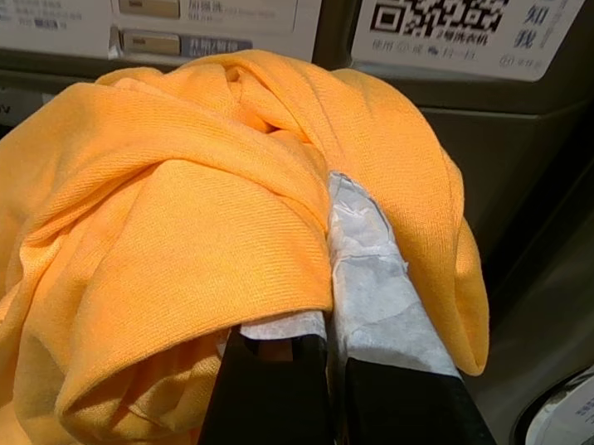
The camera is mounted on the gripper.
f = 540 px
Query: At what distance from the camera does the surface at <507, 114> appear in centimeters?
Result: about 30.3 cm
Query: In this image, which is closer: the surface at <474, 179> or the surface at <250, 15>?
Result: the surface at <250, 15>
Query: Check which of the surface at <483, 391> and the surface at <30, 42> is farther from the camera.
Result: the surface at <483, 391>
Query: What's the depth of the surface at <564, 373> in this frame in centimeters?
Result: about 48.0 cm
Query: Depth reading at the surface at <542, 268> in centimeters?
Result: about 42.3 cm
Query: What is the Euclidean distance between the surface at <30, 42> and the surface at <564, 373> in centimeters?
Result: about 47.7 cm
